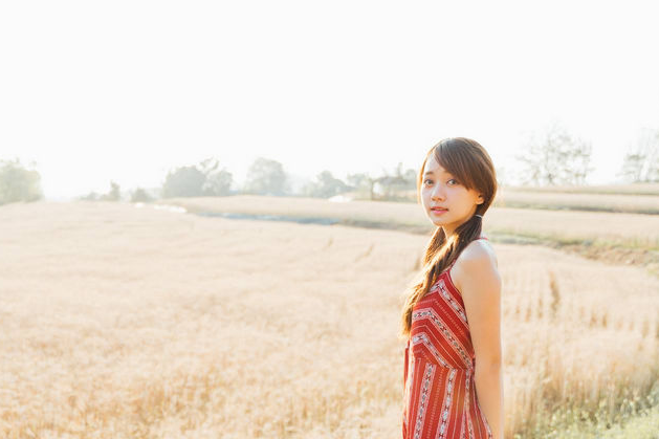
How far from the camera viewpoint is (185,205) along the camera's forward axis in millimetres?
70158

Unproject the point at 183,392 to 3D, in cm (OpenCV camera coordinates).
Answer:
(-223, 265, 731)

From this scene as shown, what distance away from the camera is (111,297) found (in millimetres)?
13817

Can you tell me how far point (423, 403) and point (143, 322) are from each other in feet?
33.5

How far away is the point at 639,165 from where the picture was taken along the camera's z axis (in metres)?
72.0

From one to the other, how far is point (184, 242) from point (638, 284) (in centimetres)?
2254

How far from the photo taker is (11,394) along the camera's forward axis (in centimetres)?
649

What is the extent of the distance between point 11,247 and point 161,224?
1607 centimetres

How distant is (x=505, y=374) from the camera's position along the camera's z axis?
8.79 metres

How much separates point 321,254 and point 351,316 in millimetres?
13200

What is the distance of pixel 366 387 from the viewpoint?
7.90 metres

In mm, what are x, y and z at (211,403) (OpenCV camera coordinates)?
(-1715, 2661, 6931)

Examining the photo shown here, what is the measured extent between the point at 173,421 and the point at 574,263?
21.4m

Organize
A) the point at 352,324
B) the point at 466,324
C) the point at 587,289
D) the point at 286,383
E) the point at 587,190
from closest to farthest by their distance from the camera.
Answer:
1. the point at 466,324
2. the point at 286,383
3. the point at 352,324
4. the point at 587,289
5. the point at 587,190

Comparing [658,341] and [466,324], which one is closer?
[466,324]

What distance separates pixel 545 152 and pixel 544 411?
247 feet

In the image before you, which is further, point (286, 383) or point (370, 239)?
point (370, 239)

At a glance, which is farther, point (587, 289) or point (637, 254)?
point (637, 254)

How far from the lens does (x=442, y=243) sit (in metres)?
2.95

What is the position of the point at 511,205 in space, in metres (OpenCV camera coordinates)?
(17.34, -1.20, 50.79)

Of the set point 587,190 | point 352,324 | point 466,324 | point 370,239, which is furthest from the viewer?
point 587,190

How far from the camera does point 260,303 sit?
14.0 m

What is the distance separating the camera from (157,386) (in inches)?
290
